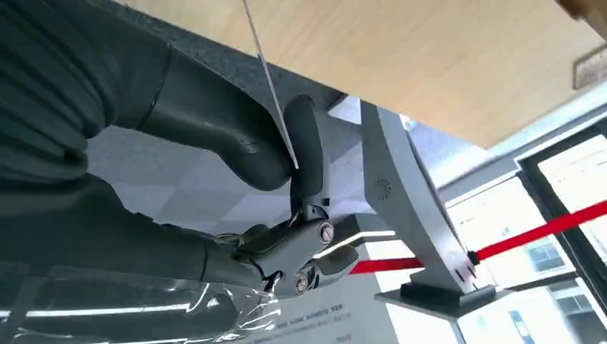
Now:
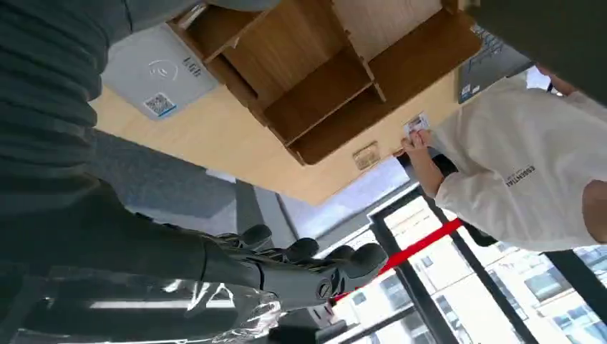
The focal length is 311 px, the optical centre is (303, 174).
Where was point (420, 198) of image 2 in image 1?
[600, 136]
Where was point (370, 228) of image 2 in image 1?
[517, 175]
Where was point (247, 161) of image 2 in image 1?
[406, 81]
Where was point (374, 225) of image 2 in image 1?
[522, 172]
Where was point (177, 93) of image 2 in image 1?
out of view
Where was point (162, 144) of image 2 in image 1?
[284, 54]
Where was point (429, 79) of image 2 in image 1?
out of view
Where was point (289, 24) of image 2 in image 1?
out of view
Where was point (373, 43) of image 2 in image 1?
out of view
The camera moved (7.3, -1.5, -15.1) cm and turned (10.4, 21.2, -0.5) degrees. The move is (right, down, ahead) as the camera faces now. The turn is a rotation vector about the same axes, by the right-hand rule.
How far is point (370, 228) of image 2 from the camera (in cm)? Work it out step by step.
In image 1: (517, 175)
Lens distortion: small
Corrected for the turn = (517, 175) rotated by (-10.4, -21.2, 0.5) degrees = (378, 229)
Shift in x = 378 - 370 = 8 px, too small to triangulate
Depth ~ 366.2 cm
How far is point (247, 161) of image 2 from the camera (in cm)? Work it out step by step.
In image 1: (406, 81)
Lens distortion: small
Corrected for the turn = (406, 81) rotated by (-10.4, -21.2, 0.5) degrees = (286, 144)
Shift in x = 286 - 247 = 39 px
Pixels from centre = 286 - 303 = -17 px
Depth = (focal length * move right - pixels from centre * move ahead) / shift = (311 * 7.3 - (-17) * (-15.1)) / 39 = (2270.3 - 256.7) / 39 = 2013.6 / 39 = 51.6 cm
